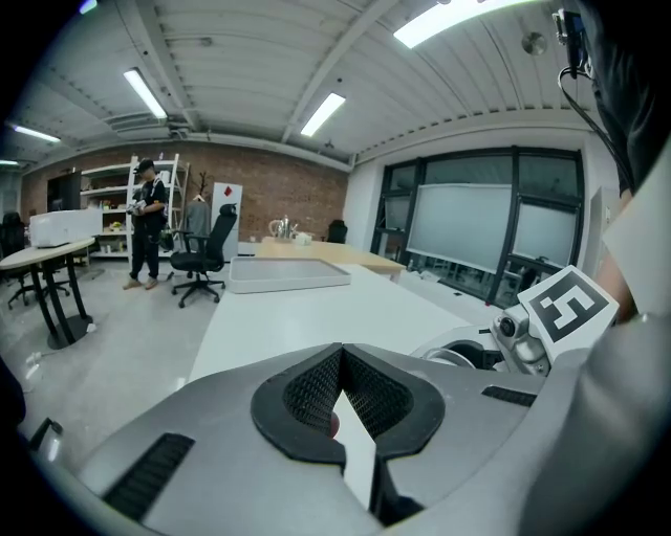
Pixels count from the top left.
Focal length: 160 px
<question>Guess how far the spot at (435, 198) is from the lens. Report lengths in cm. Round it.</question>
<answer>239 centimetres.</answer>
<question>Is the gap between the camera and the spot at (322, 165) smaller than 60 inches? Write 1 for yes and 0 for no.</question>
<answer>0</answer>
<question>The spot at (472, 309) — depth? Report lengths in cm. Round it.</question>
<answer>160 centimetres.</answer>
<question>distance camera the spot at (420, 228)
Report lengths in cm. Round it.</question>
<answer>269 centimetres.</answer>
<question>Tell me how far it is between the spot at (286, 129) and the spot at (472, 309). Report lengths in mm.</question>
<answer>4117 millimetres.</answer>
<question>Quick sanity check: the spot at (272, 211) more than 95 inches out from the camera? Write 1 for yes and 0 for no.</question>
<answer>1</answer>
